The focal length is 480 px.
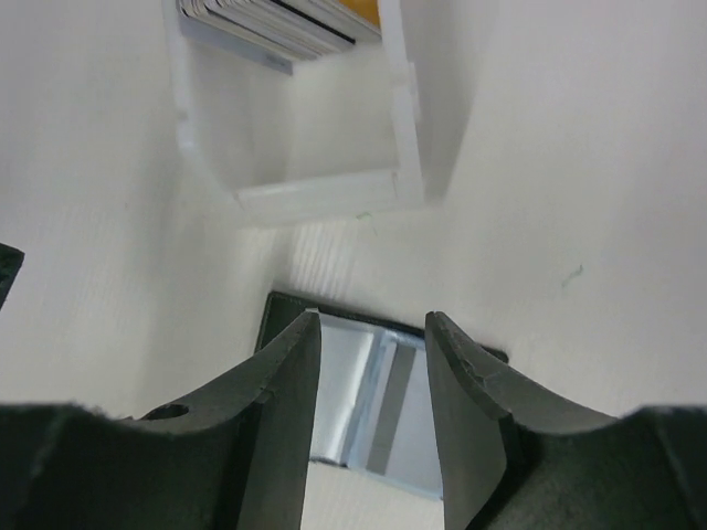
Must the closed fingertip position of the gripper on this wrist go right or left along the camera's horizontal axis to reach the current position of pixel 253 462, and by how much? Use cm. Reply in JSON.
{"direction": "left", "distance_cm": 2.0}

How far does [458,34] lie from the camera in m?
0.293

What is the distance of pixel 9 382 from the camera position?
360 millimetres

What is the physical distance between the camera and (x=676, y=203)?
0.275 metres

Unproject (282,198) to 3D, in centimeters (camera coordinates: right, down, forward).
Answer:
(-4.0, -3.8, 27.4)

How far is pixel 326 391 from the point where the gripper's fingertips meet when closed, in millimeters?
172

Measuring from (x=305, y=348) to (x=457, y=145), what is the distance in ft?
0.715

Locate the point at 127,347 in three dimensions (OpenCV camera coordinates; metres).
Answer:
(-0.158, 0.058, 0.342)

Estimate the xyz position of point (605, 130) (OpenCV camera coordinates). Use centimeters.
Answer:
(15.3, -8.1, 28.1)

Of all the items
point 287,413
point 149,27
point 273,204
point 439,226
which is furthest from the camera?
point 149,27

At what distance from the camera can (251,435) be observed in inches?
2.63

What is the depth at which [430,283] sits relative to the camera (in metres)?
0.303

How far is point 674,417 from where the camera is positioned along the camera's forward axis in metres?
0.032

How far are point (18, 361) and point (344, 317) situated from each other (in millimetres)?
246

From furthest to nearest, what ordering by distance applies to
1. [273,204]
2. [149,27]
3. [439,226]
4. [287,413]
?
[149,27], [439,226], [273,204], [287,413]

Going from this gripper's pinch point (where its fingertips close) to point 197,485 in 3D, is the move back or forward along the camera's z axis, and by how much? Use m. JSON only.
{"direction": "back", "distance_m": 0.096}

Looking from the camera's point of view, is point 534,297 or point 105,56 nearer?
point 534,297

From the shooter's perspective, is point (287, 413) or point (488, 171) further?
point (488, 171)

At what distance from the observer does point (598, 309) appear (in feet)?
0.936

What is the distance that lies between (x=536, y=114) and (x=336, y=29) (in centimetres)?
13.1

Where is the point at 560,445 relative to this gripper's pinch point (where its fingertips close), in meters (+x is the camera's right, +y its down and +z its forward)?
(0.013, -0.001, -0.107)

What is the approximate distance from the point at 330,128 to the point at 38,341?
0.261 metres

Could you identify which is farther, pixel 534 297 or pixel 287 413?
pixel 534 297

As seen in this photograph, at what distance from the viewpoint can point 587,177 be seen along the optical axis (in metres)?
0.284

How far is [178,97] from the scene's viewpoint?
0.813ft

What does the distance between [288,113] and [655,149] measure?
0.749ft

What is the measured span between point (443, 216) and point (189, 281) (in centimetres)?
17.7
